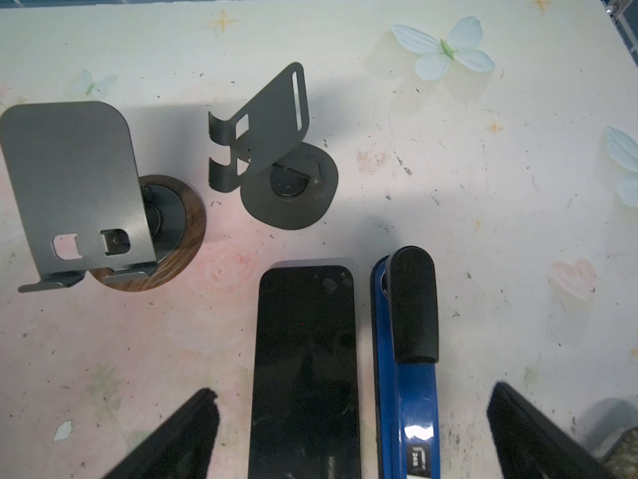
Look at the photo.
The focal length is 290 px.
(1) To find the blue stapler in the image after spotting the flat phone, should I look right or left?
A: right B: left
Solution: A: right
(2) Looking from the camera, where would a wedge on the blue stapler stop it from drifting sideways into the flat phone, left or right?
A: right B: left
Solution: B: left
